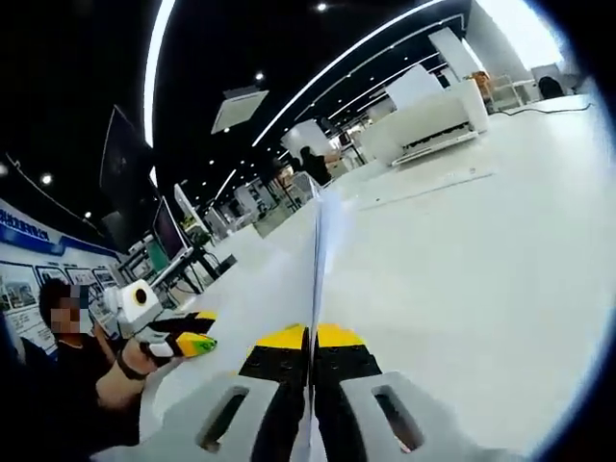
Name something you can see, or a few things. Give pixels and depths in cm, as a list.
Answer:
- tabletop [481, 269]: 10.8 cm
- printer [428, 120]: 43.4 cm

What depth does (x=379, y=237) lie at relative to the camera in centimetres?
25.8

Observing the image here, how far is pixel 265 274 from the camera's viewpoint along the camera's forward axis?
397 mm

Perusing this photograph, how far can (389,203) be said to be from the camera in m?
0.339

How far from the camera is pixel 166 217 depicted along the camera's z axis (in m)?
0.700

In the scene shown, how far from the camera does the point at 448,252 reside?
0.150 metres

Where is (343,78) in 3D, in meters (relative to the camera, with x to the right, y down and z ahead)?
(0.908, -4.105, 4.141)

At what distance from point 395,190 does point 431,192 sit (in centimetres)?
11.7

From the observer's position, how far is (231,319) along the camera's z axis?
0.293m

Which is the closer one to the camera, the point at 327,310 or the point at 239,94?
the point at 327,310

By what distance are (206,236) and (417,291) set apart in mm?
3441

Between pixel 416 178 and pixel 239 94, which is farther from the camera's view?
pixel 239 94

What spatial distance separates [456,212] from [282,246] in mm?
403

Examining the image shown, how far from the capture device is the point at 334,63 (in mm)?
2952

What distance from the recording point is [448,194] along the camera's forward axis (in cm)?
23.1

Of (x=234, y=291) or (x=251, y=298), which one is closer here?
(x=251, y=298)

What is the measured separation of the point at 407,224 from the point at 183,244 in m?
0.757

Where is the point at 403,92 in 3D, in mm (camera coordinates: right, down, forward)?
(387, -575, 611)
